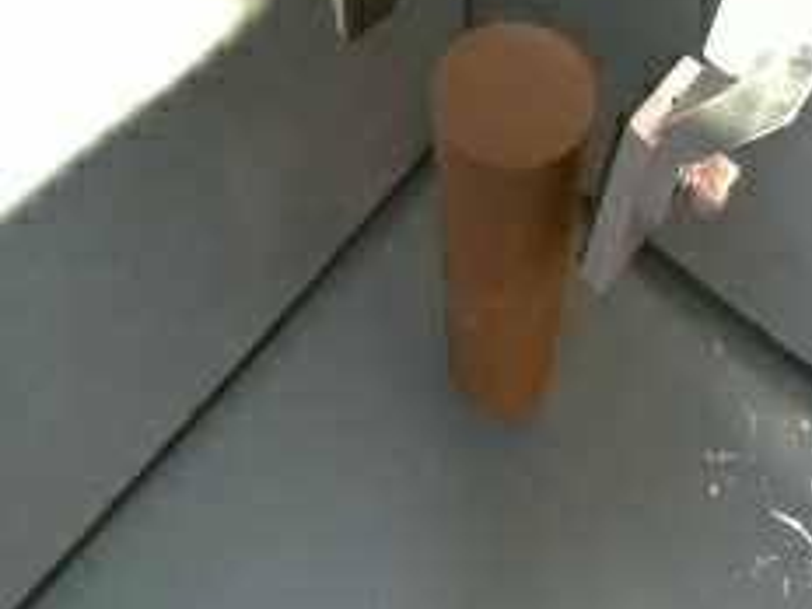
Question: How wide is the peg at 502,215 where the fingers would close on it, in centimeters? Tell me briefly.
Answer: Edge to edge, the peg at 502,215 spans 3.5cm.

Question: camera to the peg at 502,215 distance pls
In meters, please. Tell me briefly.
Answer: The distance between the lens and the peg at 502,215 is 0.133m.

